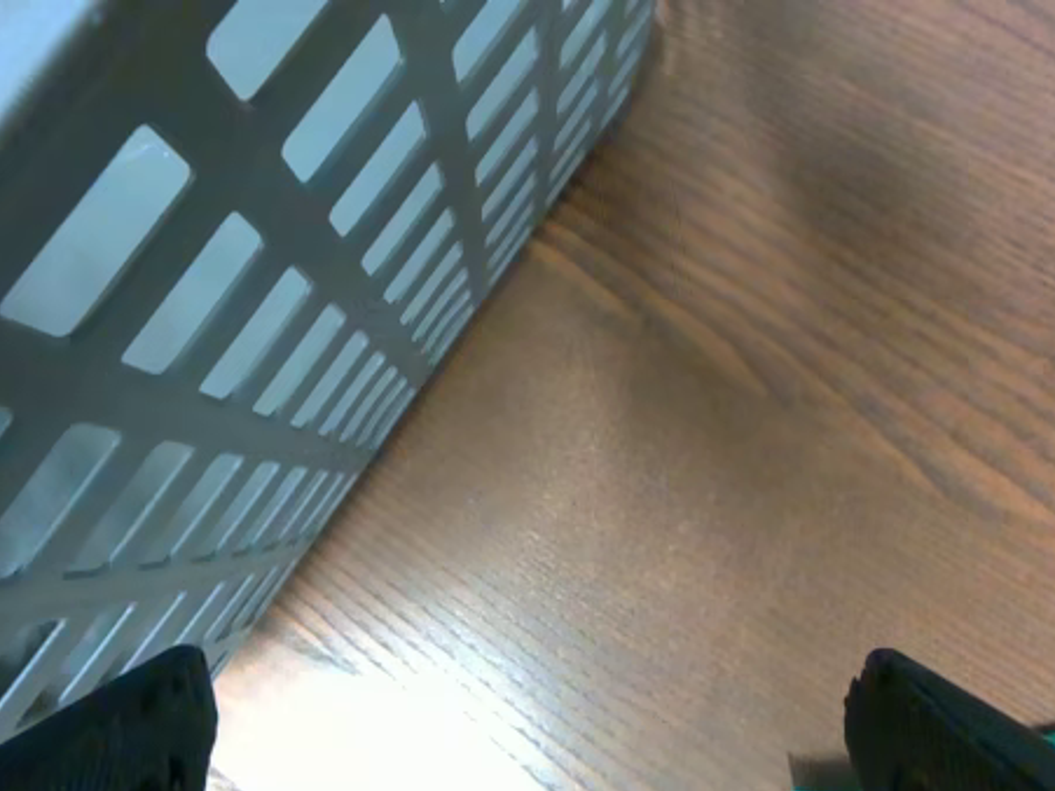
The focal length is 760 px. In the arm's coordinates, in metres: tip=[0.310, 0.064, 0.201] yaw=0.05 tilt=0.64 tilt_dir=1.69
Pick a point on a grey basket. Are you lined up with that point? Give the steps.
Grey basket: at (33, 410)
Going straight down, the gripper lands at: (547, 607)
Error right in the image: about -0.063 m
Error up in the image: about 0.035 m
Image right, in the arm's axes = (cos(yaw), sin(yaw)) = (cos(0.05), sin(0.05)) = (0.999, 0.050)
Image up, in the arm's axes = (-sin(yaw), cos(yaw)) = (-0.050, 0.999)
Move = error right * image right + error up * image up = -0.063 * (0.999, 0.050) + 0.035 * (-0.050, 0.999) = (-0.065, 0.032) m
Goal = tip + move = (0.310, 0.064) + (-0.065, 0.032) = (0.245, 0.096) m
Distance to move = sqrt((-0.065)^2 + 0.032^2) = 0.072 m
Lined up (within 0.02 m)? 0.072 >= 0.02, so no
